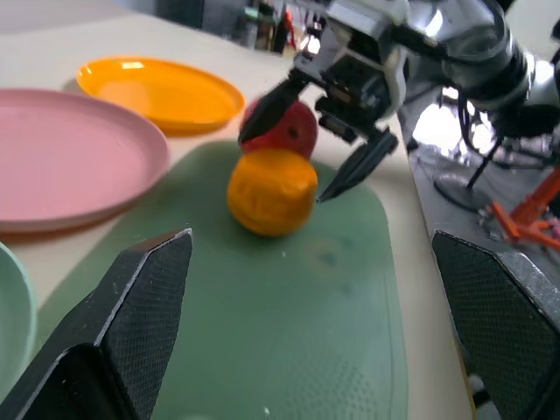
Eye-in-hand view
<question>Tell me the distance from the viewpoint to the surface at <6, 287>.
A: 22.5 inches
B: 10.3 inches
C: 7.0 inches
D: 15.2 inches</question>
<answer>C: 7.0 inches</answer>
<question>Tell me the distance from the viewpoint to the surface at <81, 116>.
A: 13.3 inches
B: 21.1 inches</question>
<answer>A: 13.3 inches</answer>
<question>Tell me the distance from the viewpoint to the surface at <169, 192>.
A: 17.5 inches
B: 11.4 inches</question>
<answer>B: 11.4 inches</answer>
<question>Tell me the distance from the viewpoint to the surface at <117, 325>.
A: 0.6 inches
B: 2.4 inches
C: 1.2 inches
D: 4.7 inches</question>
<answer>B: 2.4 inches</answer>
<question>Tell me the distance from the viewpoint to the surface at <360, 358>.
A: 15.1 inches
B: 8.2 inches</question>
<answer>B: 8.2 inches</answer>
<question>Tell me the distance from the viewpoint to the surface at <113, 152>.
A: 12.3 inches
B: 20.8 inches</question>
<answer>A: 12.3 inches</answer>
